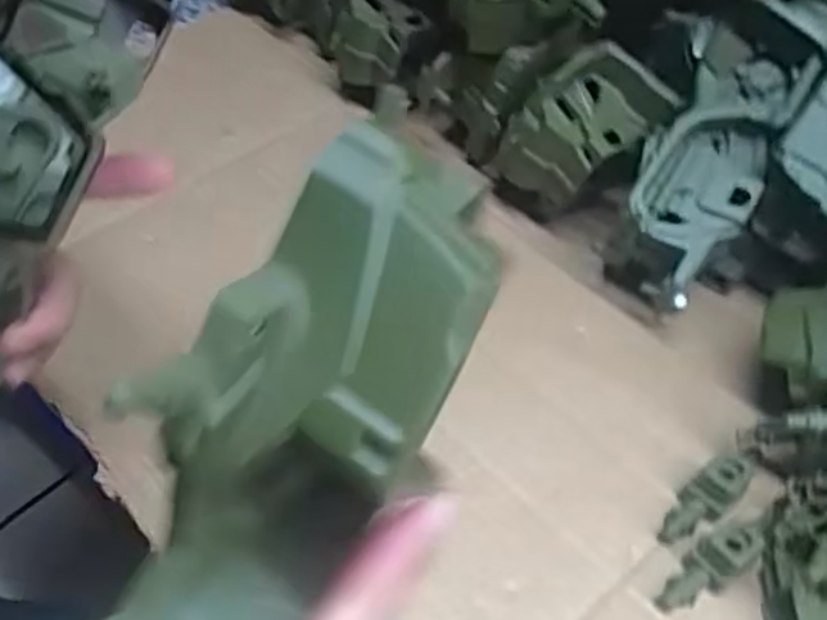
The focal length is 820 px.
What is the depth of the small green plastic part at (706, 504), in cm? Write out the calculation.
Edges: (745, 456), (663, 544)
Real span ≈ 5.3 cm
Span in pixels = √((745 − 663)² + (544 − 456)²) = 120 px
Depth = focal length × real span ÷ span in pixels = 820 × 5.3 ÷ 120 = 36.2 cm
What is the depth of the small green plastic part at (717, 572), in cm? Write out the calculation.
Edges: (655, 603), (763, 527)
Real span ≈ 5.6 cm
Span in pixels = √((763 − 655)² + (603 − 527)²) = 132 px
Depth = focal length × real span ÷ span in pixels = 820 × 5.6 ÷ 132 = 34.8 cm
